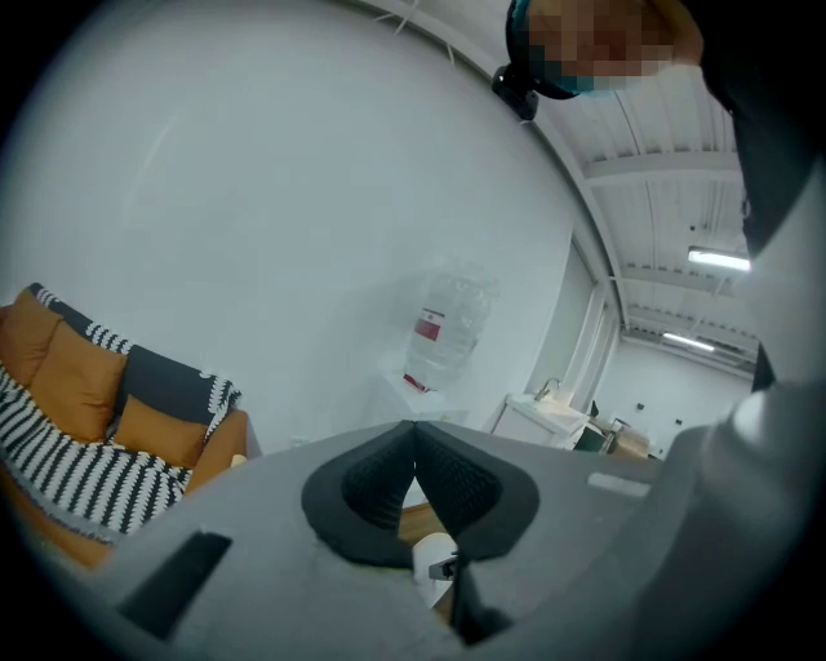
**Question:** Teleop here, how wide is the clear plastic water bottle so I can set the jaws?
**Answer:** 239 mm

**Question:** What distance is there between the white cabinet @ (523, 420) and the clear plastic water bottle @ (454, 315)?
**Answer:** 1112 mm

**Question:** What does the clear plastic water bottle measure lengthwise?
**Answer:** 531 mm

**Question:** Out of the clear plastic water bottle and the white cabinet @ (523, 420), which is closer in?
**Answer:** the clear plastic water bottle

